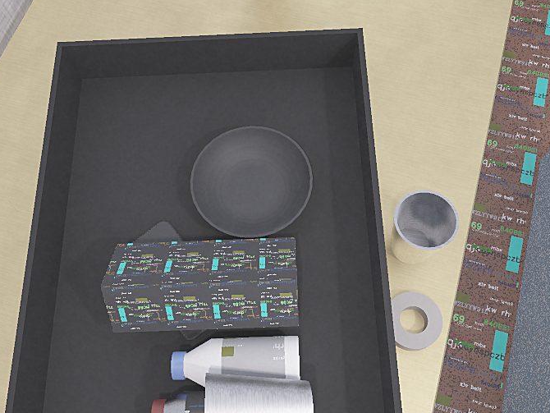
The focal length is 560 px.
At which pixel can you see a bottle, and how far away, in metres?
(240,359), 0.586 metres

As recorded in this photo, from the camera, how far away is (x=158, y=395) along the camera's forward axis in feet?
2.076

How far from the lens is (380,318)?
2.029 ft

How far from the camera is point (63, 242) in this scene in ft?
2.319

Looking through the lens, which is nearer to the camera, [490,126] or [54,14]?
[54,14]

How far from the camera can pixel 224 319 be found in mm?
607

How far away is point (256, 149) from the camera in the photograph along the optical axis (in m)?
0.732

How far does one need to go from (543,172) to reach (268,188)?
0.914 m

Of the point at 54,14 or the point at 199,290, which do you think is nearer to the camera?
the point at 199,290

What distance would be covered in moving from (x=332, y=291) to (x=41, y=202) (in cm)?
35.9

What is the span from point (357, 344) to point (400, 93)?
0.351 meters

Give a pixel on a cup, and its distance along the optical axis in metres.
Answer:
[423,226], 0.681 metres

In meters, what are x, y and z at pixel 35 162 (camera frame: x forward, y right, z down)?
(0.755, -0.323, -0.059)

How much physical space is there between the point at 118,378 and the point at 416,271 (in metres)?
0.374

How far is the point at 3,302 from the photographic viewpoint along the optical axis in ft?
2.243

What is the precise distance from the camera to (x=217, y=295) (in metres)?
0.588

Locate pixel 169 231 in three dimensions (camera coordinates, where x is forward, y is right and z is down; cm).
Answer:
(69.8, -13.2, 3.2)

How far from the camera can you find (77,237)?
70.8 cm
